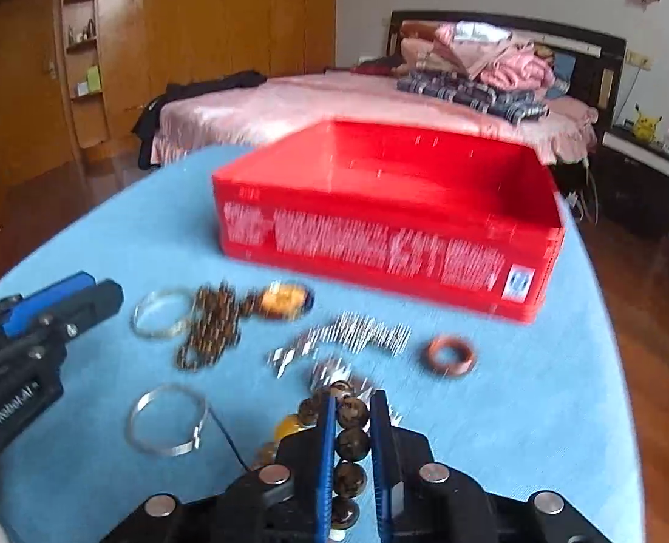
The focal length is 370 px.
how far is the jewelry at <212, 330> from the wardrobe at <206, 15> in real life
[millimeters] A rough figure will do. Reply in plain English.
Measured in 3D, the distance from the wardrobe at <206, 15> to the jewelry at <212, 330> is 3448 mm.
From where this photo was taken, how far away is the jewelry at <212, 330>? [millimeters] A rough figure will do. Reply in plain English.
The depth of the jewelry at <212, 330> is 214 mm.
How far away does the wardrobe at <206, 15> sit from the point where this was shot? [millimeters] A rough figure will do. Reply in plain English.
The wardrobe at <206, 15> appears at a camera distance of 2561 mm.
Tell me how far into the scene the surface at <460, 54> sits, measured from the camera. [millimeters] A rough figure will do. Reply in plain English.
The surface at <460, 54> sits 1205 mm from the camera.
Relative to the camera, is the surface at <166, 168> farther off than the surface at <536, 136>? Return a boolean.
false
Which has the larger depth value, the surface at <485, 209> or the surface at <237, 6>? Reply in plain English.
Of the surface at <485, 209> and the surface at <237, 6>, the camera is farther from the surface at <237, 6>.
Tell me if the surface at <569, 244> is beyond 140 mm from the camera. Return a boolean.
true
